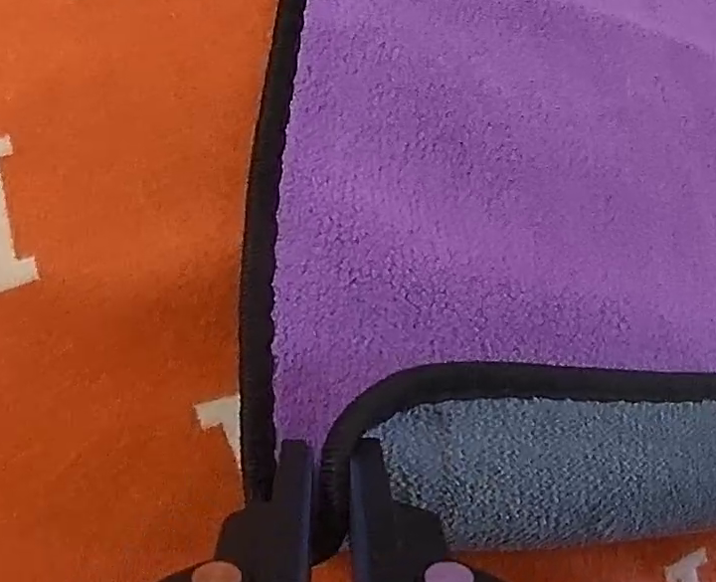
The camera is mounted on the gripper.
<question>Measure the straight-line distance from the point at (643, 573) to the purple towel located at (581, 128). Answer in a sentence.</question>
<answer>The purple towel located at (581, 128) lies at a distance from the point at (643, 573) of about 13 cm.</answer>
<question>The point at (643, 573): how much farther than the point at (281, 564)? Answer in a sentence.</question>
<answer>The range offset of the point at (643, 573) beyond the point at (281, 564) is 8 cm.</answer>
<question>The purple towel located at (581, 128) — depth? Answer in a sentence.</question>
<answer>The scene depth at the purple towel located at (581, 128) is 17 cm.</answer>
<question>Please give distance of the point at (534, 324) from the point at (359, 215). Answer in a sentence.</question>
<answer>A straight line from the point at (534, 324) to the point at (359, 215) would be 5 cm long.</answer>
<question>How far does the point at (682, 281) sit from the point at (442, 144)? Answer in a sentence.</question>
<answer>From the point at (442, 144) to the point at (682, 281) it is 8 cm.</answer>
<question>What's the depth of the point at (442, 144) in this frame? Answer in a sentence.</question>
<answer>The point at (442, 144) sits 16 cm from the camera.</answer>
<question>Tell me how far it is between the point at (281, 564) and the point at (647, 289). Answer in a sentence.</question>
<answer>Between the point at (281, 564) and the point at (647, 289), the distance is 13 cm.</answer>
